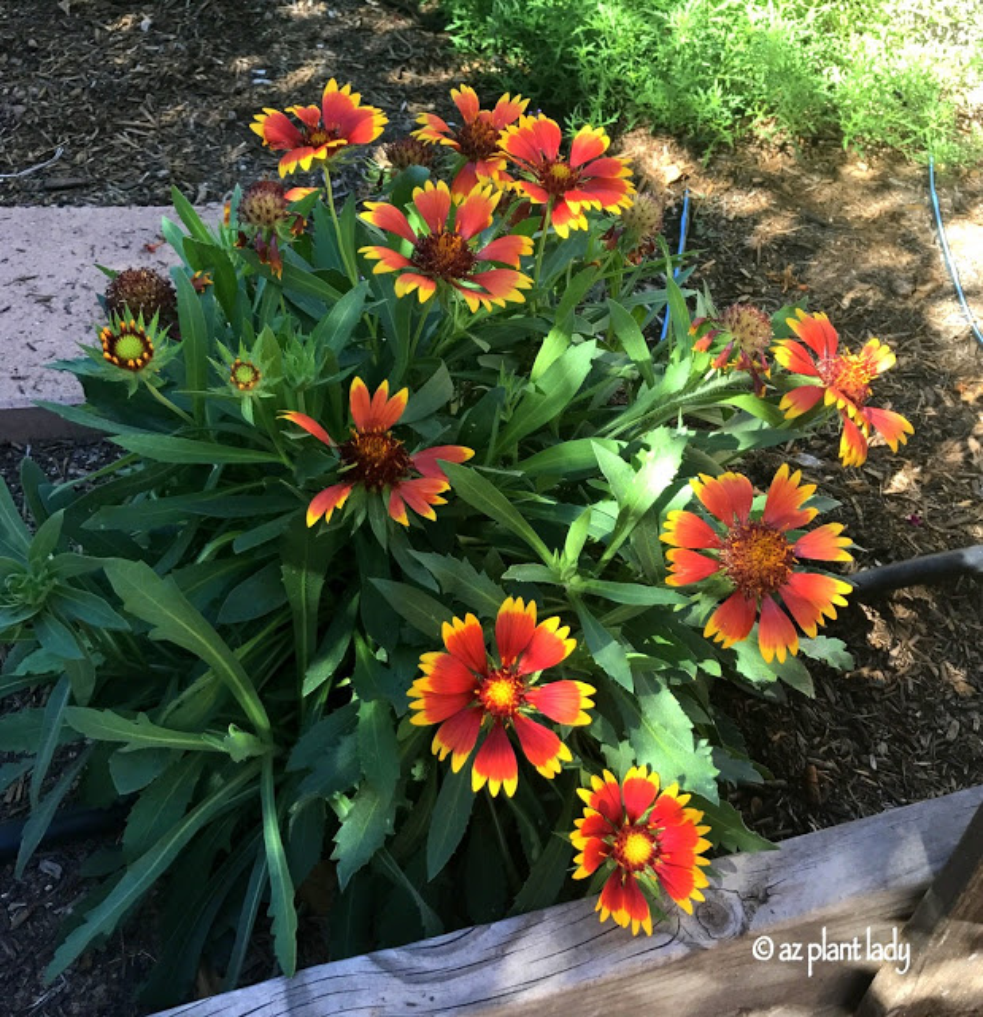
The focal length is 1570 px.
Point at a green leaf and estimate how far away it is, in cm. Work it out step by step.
Location: (278, 879)
Edge pixels: (264, 760), (289, 976)
Size in pixels = √((289 − 264)² + (976 − 760)²) = 217 px
True size ≈ 8.8 cm
Depth = focal length × true size ÷ size in pixels = 1570 × 8.8 ÷ 217 = 63.7 cm
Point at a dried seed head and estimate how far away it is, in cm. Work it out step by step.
Location: (143, 296)
Edge pixels: (107, 286), (177, 305)
Size in pixels = √((177 − 107)² + (305 − 286)²) = 73 px
True size ≈ 3.4 cm
Depth = focal length × true size ÷ size in pixels = 1570 × 3.4 ÷ 73 = 73.1 cm
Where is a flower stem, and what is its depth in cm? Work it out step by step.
Location: (339, 231)
Edge pixels: (324, 167), (353, 285)
Size in pixels = √((353 − 324)² + (285 − 167)²) = 122 px
True size ≈ 5.6 cm
Depth = focal length × true size ÷ size in pixels = 1570 × 5.6 ÷ 122 = 72.1 cm
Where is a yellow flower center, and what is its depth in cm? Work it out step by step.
Location: (756, 558)
Edge pixels: (739, 523), (774, 591)
Size in pixels = √((774 − 739)² + (591 − 523)²) = 76 px
True size ≈ 2.9 cm
Depth = focal length × true size ÷ size in pixels = 1570 × 2.9 ÷ 76 = 59.9 cm
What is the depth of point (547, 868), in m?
0.702
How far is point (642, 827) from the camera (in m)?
0.620
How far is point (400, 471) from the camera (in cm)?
62.3
